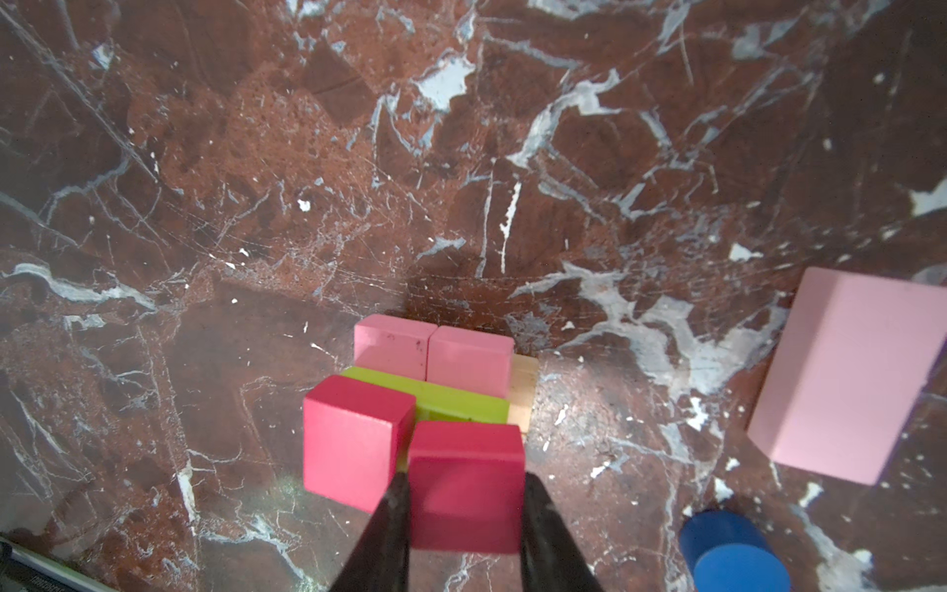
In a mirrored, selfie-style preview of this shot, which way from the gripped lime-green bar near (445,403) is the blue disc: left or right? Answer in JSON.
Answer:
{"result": "left"}
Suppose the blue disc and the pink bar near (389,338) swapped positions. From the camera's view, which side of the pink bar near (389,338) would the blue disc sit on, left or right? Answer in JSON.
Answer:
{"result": "left"}
